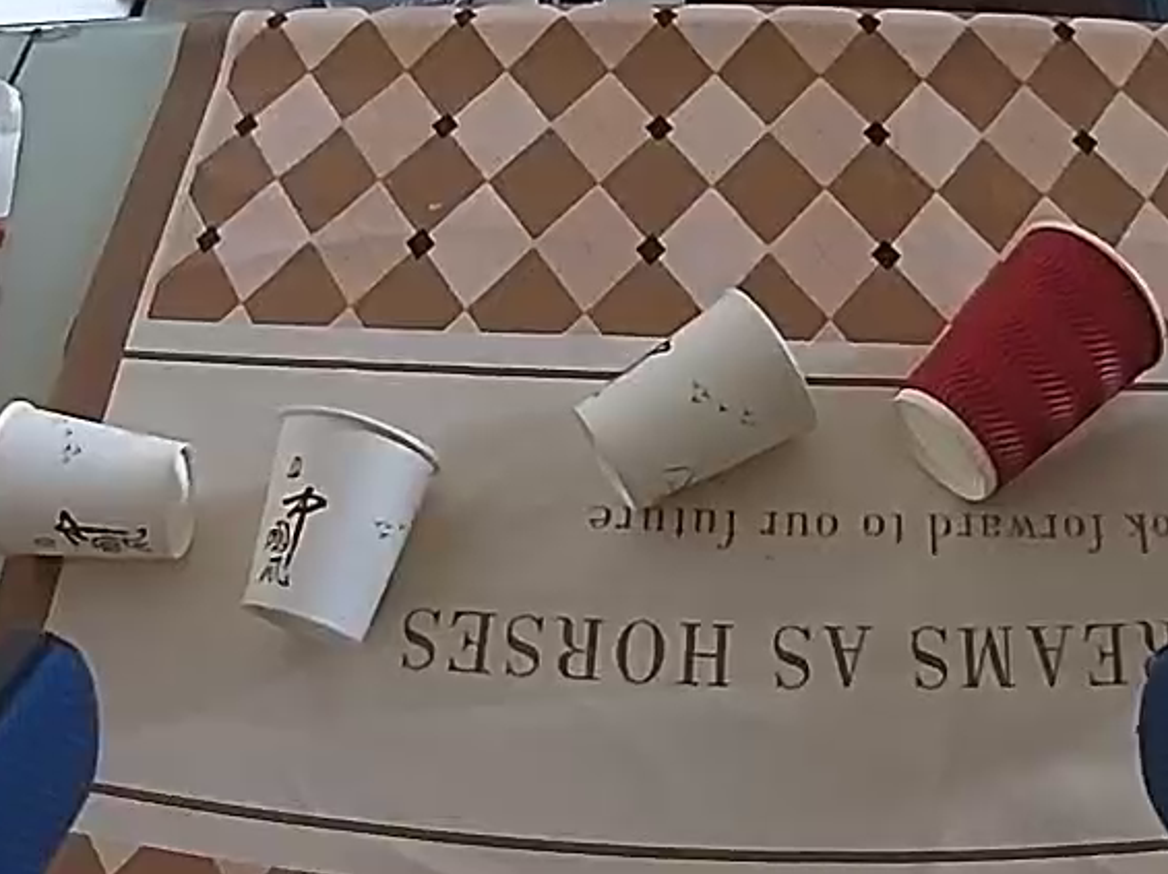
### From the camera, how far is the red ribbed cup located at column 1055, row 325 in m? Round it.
around 0.55 meters

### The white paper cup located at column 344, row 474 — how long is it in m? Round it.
around 0.10 meters

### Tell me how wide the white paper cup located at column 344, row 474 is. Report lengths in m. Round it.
around 0.06 meters

